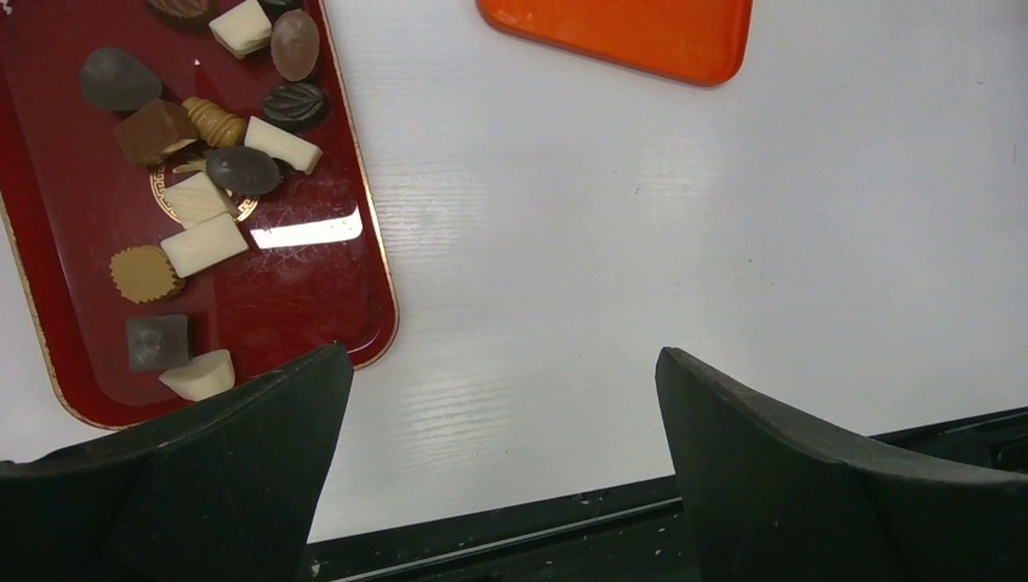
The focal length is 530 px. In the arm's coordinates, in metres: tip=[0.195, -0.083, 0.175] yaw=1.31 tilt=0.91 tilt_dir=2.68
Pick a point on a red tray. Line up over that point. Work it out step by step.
Red tray: at (297, 296)
Where the gripper would land: (447, 322)
Error right in the picture ~ -0.084 m
Error up in the picture ~ 0.017 m
Picture right, in the arm's axes = (cos(yaw), sin(yaw)) = (cos(1.31), sin(1.31)) = (0.258, 0.966)
Picture up, in the arm's axes = (-sin(yaw), cos(yaw)) = (-0.966, 0.258)
Move = error right * picture right + error up * picture up = -0.084 * (0.258, 0.966) + 0.017 * (-0.966, 0.258) = (-0.038, -0.077) m
New position = tip + move = (0.195, -0.083) + (-0.038, -0.077) = (0.157, -0.160) m
Length of the move = sqrt((-0.038)**2 + (-0.077)**2) = 0.086 m
Already lined up (within 0.02 m)? 0.086 >= 0.02, so no
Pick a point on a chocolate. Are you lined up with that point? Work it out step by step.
Chocolate: at (119, 84)
Where the gripper would land: (447, 322)
Error right in the picture ~ -0.162 m
Error up in the picture ~ 0.120 m
Picture right, in the arm's axes = (cos(yaw), sin(yaw)) = (cos(1.31), sin(1.31)) = (0.258, 0.966)
Picture up, in the arm's axes = (-sin(yaw), cos(yaw)) = (-0.966, 0.258)
Move = error right * picture right + error up * picture up = -0.162 * (0.258, 0.966) + 0.120 * (-0.966, 0.258) = (-0.158, -0.126) m
New position = tip + move = (0.195, -0.083) + (-0.158, -0.126) = (0.037, -0.209) m
Length of the move = sqrt((-0.158)**2 + (-0.126)**2) = 0.202 m
Lined up (within 0.02 m)? 0.202 >= 0.02, so no
